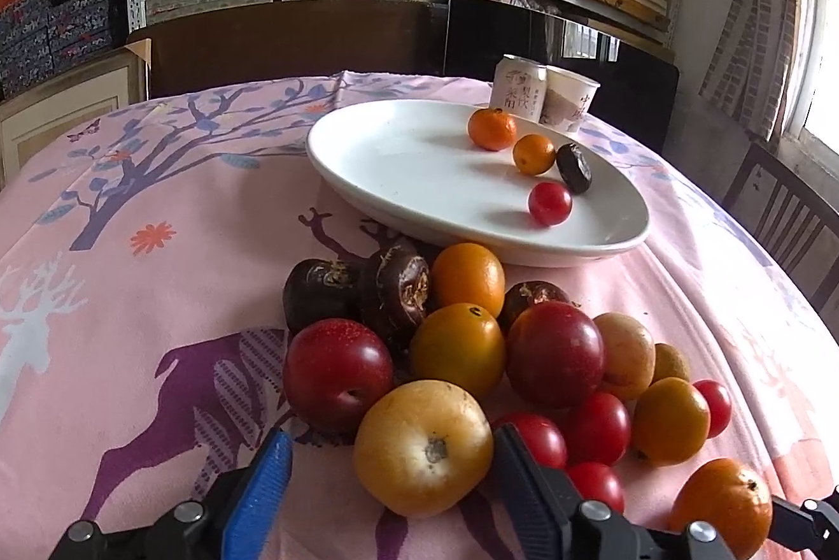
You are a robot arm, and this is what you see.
* **the yellow-brown round fruit est. width:** 4.3 cm
* **viewer distance to the pink deer-print tablecloth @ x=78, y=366:** 14.5 cm
* **camera depth of the yellow-brown round fruit:** 10.7 cm
